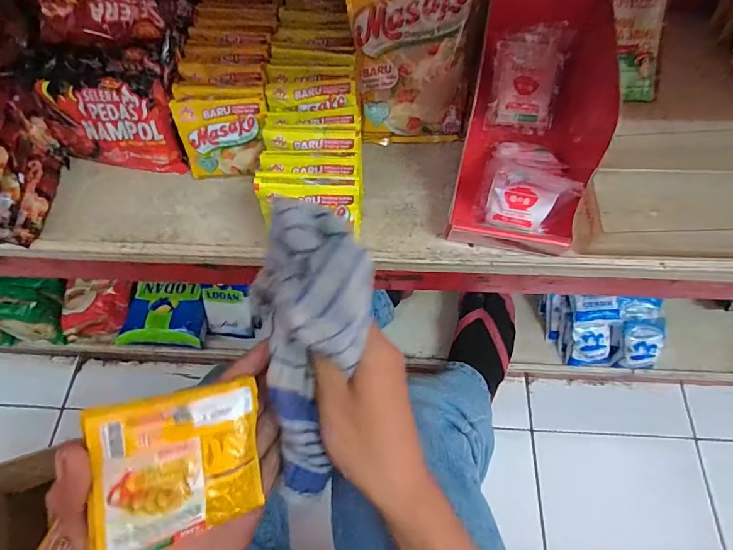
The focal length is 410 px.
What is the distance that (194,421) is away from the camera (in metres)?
0.222

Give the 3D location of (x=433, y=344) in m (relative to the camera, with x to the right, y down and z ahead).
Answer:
(0.125, 0.130, 0.777)

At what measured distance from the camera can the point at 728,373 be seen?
76.9 cm

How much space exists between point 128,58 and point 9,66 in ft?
0.330

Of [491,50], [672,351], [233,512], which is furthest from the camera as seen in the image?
[672,351]

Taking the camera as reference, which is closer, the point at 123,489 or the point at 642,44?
the point at 123,489

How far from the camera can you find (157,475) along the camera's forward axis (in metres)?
0.210

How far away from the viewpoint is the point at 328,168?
1.189ft

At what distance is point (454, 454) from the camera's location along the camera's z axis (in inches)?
12.27

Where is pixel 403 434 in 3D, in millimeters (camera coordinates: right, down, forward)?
(23, 99, 259)

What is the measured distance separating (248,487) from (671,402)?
871 millimetres

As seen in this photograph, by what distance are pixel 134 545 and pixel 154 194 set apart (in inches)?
12.95

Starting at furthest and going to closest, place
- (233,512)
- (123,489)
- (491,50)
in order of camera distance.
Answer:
(491,50) > (233,512) > (123,489)

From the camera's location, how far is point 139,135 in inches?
16.19

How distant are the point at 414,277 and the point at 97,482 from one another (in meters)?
0.301

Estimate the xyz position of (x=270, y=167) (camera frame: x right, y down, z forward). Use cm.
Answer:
(-8.4, -9.3, 36.1)

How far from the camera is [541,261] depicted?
382 millimetres

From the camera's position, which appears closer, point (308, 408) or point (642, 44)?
point (308, 408)

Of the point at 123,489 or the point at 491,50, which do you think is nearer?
the point at 123,489

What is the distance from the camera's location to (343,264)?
24.2 cm

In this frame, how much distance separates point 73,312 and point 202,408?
0.673 m

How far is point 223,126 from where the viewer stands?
0.402 m

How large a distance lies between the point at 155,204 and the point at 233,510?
1.023 feet
